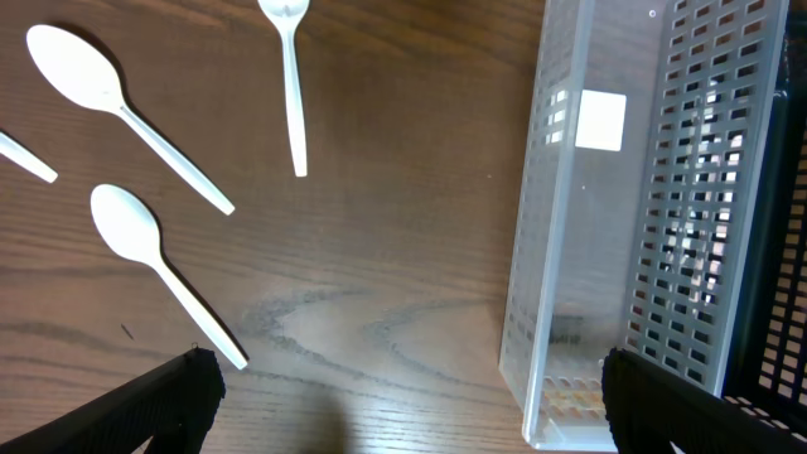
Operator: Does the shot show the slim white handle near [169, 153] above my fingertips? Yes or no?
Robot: Yes
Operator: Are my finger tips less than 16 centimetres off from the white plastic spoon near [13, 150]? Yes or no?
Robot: No
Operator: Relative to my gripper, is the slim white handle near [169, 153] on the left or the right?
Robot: left
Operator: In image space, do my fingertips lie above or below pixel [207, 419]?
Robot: Above
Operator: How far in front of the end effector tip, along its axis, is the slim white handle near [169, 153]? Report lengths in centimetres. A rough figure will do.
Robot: 22
